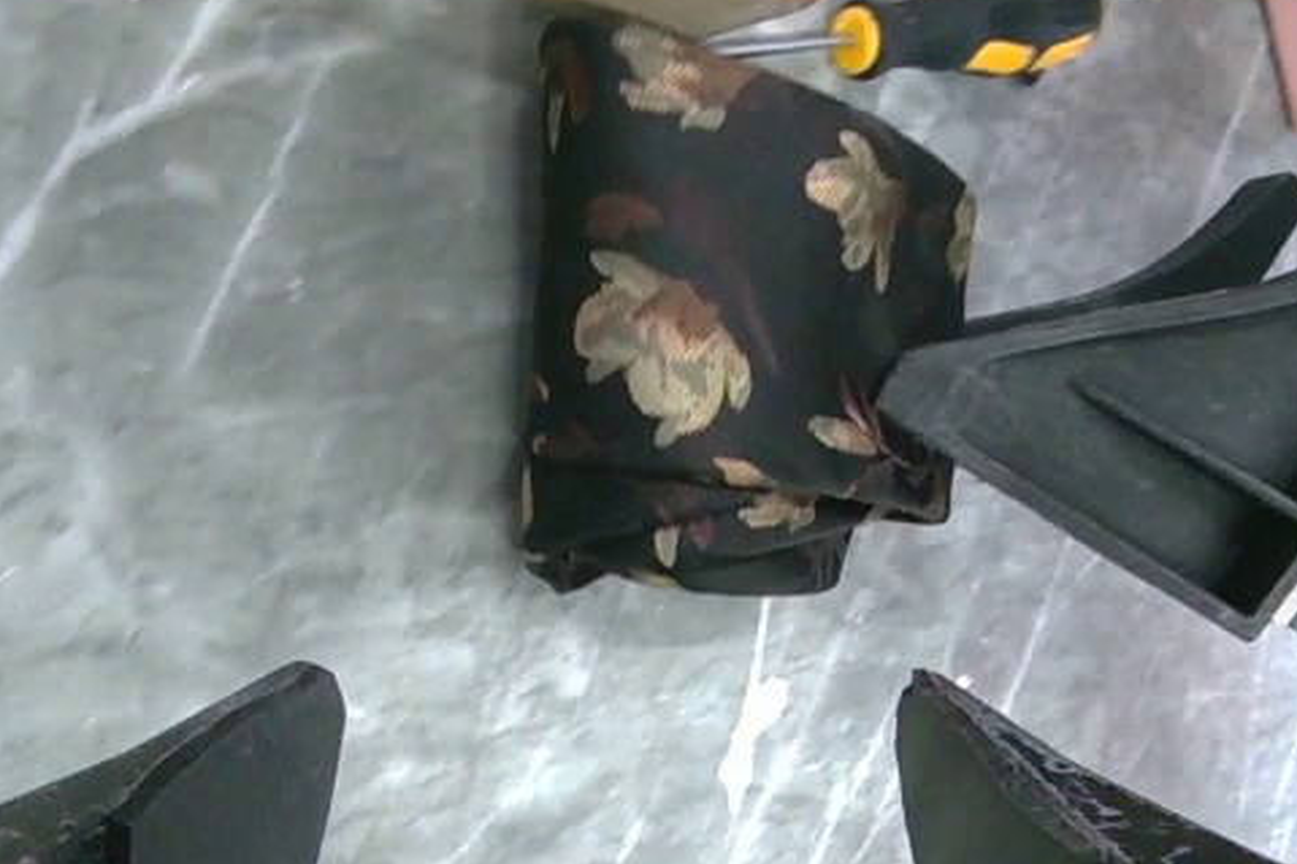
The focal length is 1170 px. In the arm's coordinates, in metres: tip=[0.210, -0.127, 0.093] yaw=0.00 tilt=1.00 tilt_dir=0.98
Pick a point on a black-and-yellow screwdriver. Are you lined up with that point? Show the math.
Black-and-yellow screwdriver: at (1011, 23)
Spot straight below the gripper: (325, 603)
Error right in the picture ≈ 0.162 m
Error up in the picture ≈ 0.130 m
Picture right, in the arm's axes = (cos(yaw), sin(yaw)) = (cos(0.00), sin(0.00)) = (1.000, 0.000)
Picture up, in the arm's axes = (-sin(yaw), cos(yaw)) = (0.000, 1.000)
Move = error right × picture right + error up × picture up = 0.162 × (1.000, 0.000) + 0.130 × (0.000, 1.000) = (0.162, 0.130) m
New position = tip + move = (0.210, -0.127) + (0.162, 0.130) = (0.372, 0.003) m
Length of the move = √(0.162² + 0.130²) = 0.208 m
Lined up (within 0.02 m)? 0.208 ≥ 0.02, so no
